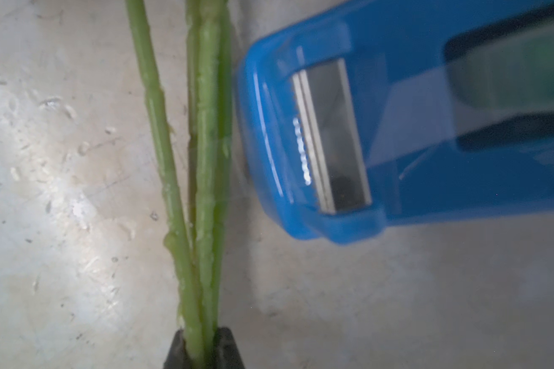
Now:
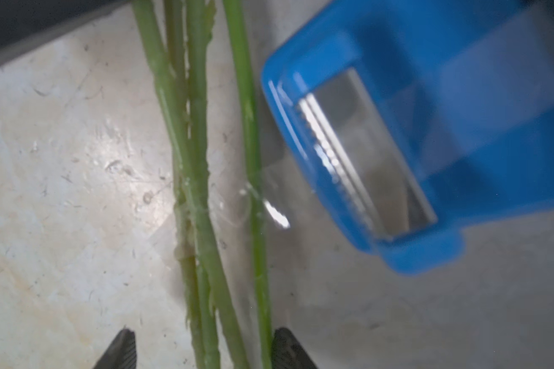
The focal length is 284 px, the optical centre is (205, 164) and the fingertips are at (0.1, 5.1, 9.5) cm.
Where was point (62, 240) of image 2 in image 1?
out of view
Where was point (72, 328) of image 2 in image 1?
out of view
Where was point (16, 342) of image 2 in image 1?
out of view
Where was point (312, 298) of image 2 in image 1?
[226, 282]
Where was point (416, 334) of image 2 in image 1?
[303, 325]
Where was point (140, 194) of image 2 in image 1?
[76, 143]
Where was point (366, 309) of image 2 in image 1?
[269, 298]
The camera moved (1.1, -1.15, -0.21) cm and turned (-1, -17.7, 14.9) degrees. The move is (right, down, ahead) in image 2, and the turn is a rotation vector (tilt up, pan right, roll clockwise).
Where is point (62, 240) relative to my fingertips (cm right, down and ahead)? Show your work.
In image 1: out of view, so can't triangulate
Depth by eye ~ 12.3 cm
Right of the camera ~ -6.2 cm
Down from the camera ~ 3.1 cm
Offset = (right, down, depth) - fingertips = (-6.2, 3.1, 12.3) - (0.1, 5.1, 9.5) = (-6.3, -2.0, 2.8) cm
Between the fingers? no
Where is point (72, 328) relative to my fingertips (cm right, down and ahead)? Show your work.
In image 1: out of view, so can't triangulate
Depth by eye ~ 13.2 cm
Right of the camera ~ -6.2 cm
Down from the camera ~ 7.1 cm
Offset = (right, down, depth) - fingertips = (-6.2, 7.1, 13.2) - (0.1, 5.1, 9.5) = (-6.3, 2.0, 3.7) cm
Between the fingers? no
